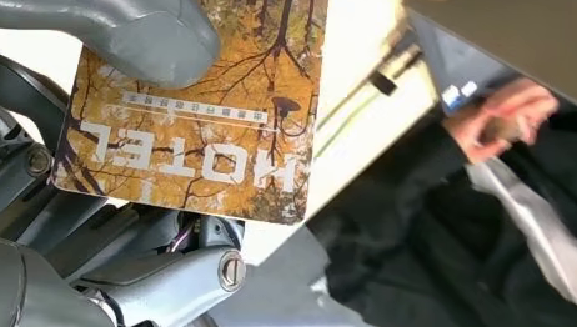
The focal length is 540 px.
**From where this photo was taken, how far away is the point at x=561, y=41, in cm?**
Around 32.8 cm.

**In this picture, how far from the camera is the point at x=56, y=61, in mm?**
Around 277 mm.

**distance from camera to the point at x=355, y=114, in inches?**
Around 20.0 in.

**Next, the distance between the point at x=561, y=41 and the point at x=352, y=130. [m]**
Around 0.229 m.

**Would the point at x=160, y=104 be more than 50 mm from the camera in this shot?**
Yes.

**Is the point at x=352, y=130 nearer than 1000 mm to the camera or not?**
Yes.

